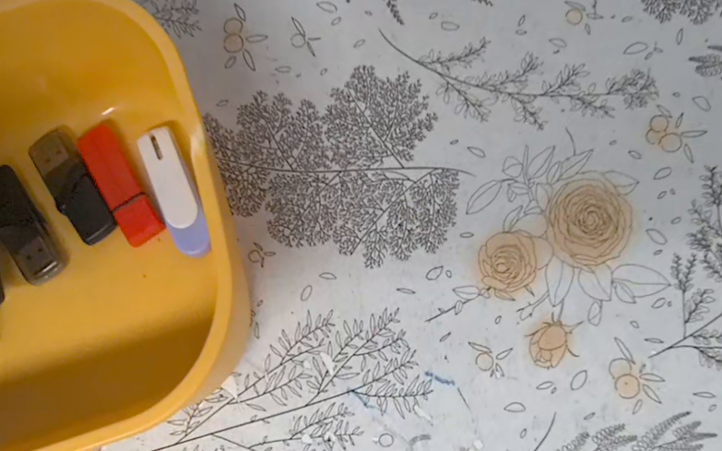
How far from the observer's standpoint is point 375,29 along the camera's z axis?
32.0 centimetres

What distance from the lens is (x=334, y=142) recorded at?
12.12 inches

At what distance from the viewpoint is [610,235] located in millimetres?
280

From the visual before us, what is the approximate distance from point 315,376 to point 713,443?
17.9 cm

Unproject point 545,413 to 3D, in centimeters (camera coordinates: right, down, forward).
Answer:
(8.3, 7.9, 26.3)

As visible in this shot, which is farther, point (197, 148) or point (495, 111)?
point (495, 111)

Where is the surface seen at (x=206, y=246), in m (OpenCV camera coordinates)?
(-0.069, 0.011, 0.290)

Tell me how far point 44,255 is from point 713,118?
31.4cm

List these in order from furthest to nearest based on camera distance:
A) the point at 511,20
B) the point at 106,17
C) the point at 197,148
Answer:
the point at 511,20 > the point at 106,17 > the point at 197,148

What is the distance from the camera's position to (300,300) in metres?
0.290

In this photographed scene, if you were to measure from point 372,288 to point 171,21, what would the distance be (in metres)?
0.160

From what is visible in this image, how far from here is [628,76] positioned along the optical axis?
29.9cm

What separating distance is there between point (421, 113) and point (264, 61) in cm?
8.1

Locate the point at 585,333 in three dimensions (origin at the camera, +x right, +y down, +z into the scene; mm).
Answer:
(102, 46, 270)

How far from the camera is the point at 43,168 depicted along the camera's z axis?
310 mm

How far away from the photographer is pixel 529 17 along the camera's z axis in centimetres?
31.3

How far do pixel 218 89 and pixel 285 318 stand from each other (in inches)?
4.35

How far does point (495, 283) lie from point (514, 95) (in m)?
0.085

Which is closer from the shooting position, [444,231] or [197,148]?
[197,148]

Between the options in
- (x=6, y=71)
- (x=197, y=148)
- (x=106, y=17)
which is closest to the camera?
(x=197, y=148)

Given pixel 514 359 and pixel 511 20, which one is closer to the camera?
pixel 514 359

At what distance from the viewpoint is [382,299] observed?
0.285 meters

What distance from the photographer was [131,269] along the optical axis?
299mm
